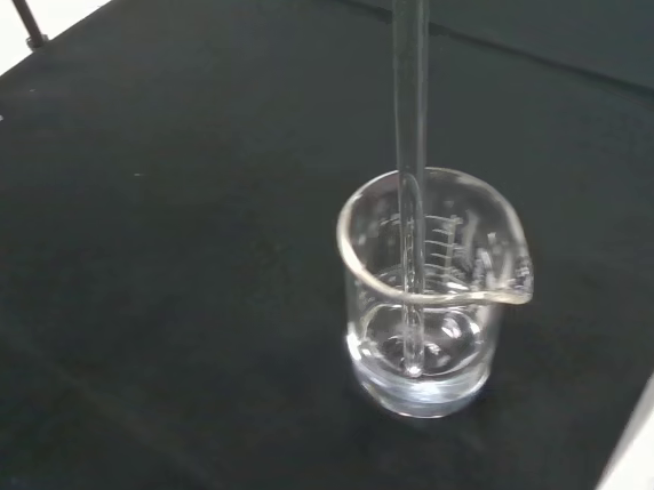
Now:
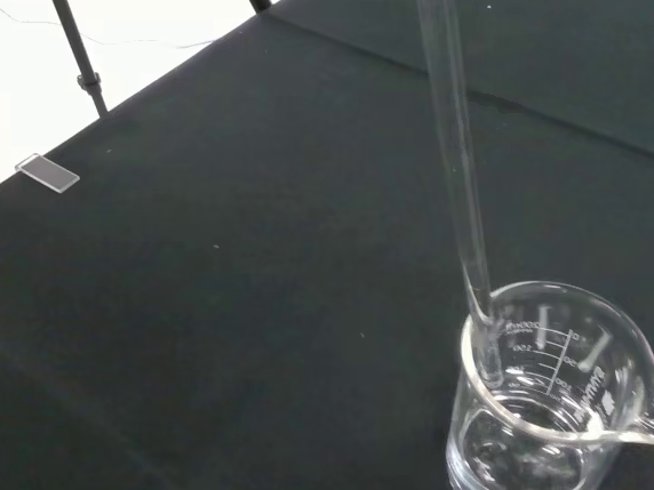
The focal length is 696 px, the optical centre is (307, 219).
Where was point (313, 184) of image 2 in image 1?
[235, 112]
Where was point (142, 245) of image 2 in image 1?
[63, 177]
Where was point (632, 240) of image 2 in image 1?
[541, 146]
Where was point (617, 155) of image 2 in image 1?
[531, 69]
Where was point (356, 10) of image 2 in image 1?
out of view
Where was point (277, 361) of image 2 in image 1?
[194, 277]
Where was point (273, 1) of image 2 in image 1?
out of view
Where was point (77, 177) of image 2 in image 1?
[0, 117]
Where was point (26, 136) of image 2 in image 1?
out of view
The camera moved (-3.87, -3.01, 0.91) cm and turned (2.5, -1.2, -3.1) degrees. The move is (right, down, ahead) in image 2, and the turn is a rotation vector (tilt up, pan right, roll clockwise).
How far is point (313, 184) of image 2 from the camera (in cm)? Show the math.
In image 1: (235, 112)
Lens distortion: small
With the camera's turn undone = (235, 112) rotated by (-2.5, 1.2, 3.1) degrees = (255, 140)
Disparity in x = 255 − 313 = -58 px
Pixels from centre = 255 − 307 = -52 px
Depth = (focal length × move right − pixels from centre × move ahead) ÷ disparity = (696 × (-3.87) − (-52) × 0.91) ÷ (-58) = (-2693.52 − (-47.32)) ÷ (-58) = -2646.2 ÷ (-58) = 45.6 cm
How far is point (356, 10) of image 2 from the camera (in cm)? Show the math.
In image 1: out of view, so can't triangulate
Depth ≈ 60.8 cm
